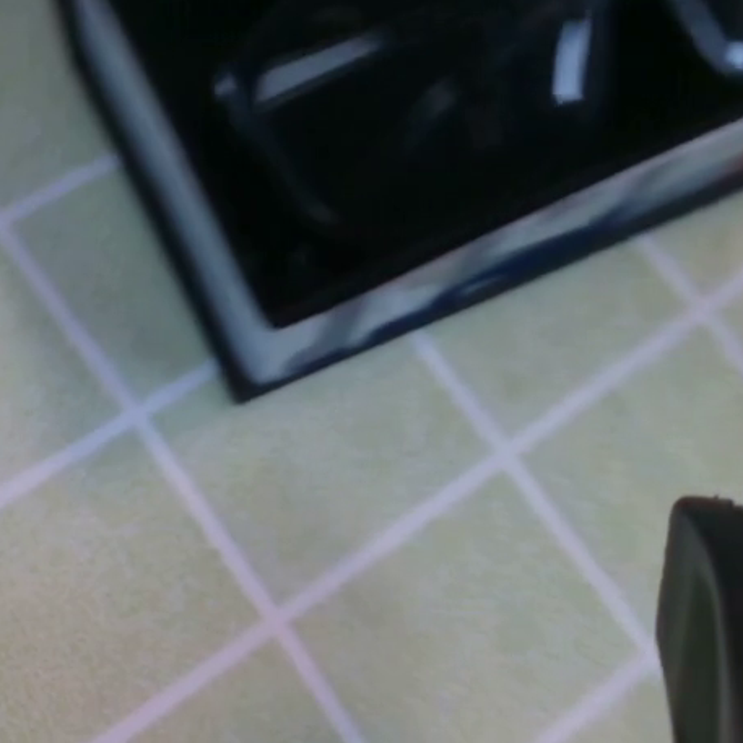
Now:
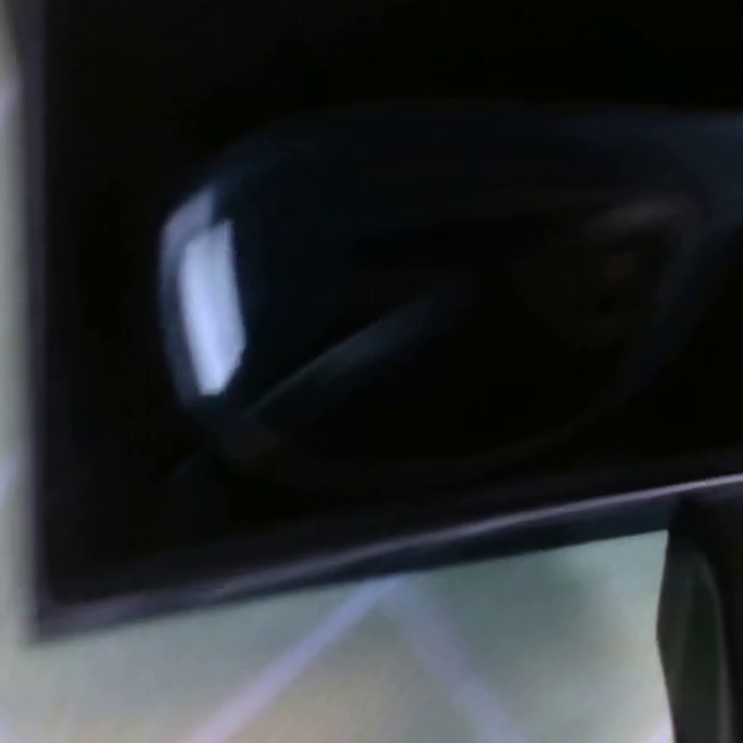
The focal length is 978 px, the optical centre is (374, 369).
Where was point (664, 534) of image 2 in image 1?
[616, 259]
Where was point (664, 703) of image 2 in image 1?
[602, 382]
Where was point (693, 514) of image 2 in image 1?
on the gripper
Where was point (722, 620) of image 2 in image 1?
on the gripper
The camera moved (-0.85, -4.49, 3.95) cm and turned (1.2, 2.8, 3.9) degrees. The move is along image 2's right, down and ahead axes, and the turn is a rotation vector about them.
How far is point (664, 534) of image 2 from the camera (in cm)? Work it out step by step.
Match in image 1: (616, 259)
Lens distortion: small
Corrected for the turn = (616, 259) rotated by (-1.2, -2.8, -3.9) degrees = (558, 266)
Parallax in y = 266 - 534 = -268 px
Pixels from centre = 266 - 369 = -103 px
Depth = (focal length · move down - pixels from centre · move ahead) / parallax = (978 · (-4.49) - (-103) · 3.95) / (-268) = (-4391.22 - (-406.85)) / (-268) = -3984.37 / (-268) = 14.9 cm
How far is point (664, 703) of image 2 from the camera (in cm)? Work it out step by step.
Match in image 1: (602, 382)
Lens distortion: small
Corrected for the turn = (602, 382) rotated by (-1.2, -2.8, -3.9) degrees = (553, 388)
Parallax in y = 388 - 703 = -315 px
Pixels from centre = 388 - 369 = 19 px
Depth = (focal length · move down - pixels from centre · move ahead) / parallax = (978 · (-4.49) - 19 · 3.95) / (-315) = (-4391.22 - 75.05) / (-315) = -4466.27 / (-315) = 14.2 cm
